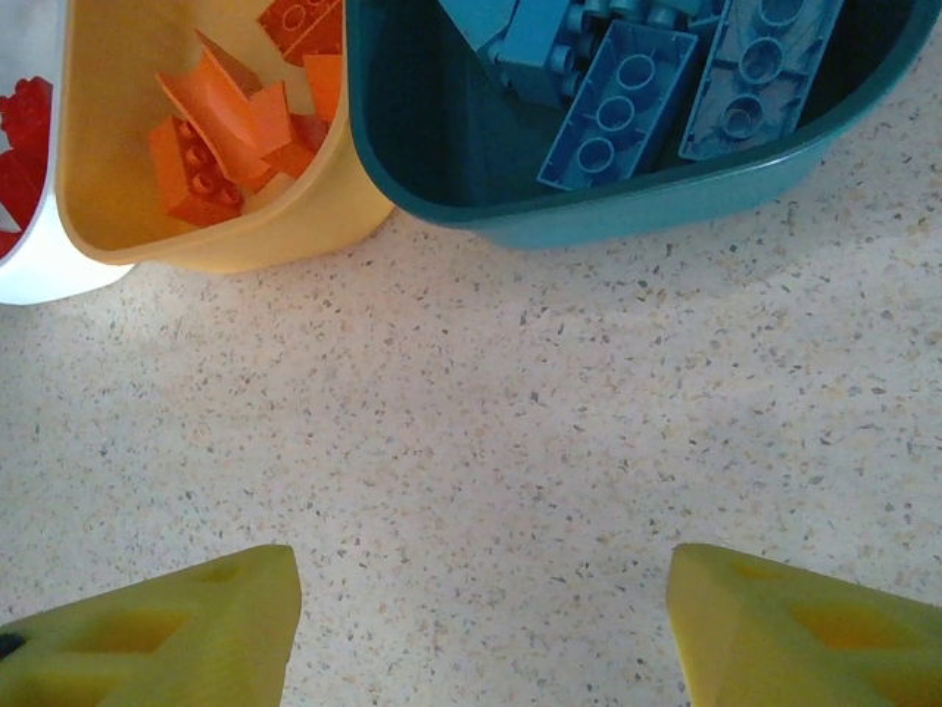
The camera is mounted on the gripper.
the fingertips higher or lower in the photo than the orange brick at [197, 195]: Lower
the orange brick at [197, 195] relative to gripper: Left by 5 inches, up by 1 inch, forward by 8 inches
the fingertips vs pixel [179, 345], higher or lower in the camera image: Lower
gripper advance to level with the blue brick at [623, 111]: 6 inches
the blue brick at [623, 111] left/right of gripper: Right
